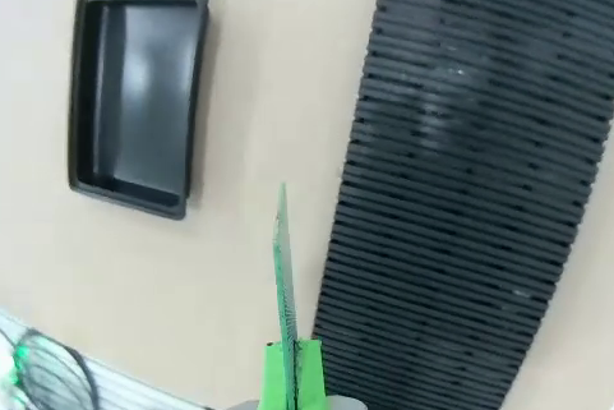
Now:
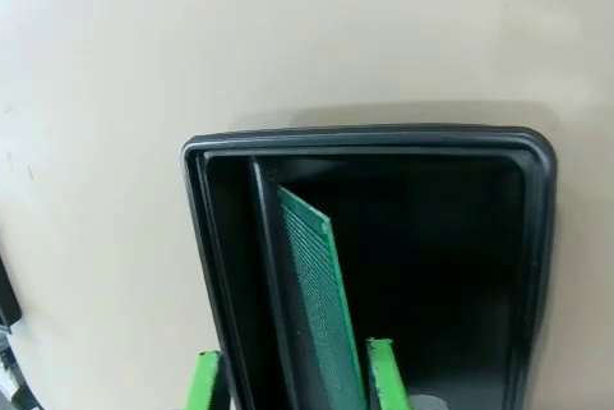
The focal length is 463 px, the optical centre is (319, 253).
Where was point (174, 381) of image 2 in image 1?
[25, 154]
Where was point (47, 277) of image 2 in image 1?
out of view
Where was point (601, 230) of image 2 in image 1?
[236, 37]
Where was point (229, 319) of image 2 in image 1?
[76, 80]
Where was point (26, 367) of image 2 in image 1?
out of view
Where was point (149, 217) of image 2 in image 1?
[41, 42]
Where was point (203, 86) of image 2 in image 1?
out of view
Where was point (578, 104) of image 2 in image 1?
out of view
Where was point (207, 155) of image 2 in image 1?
out of view
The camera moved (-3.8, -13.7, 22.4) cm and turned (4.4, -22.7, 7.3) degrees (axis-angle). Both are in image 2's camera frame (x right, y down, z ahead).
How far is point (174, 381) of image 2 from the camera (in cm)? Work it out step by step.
Same point in image 1: (25, 154)
Lens distortion: too large to triangulate
Depth by eye ≈ 32.1 cm
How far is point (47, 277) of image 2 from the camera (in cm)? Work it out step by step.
Same point in image 1: out of view, so can't triangulate
Depth by eye ≈ 41.1 cm
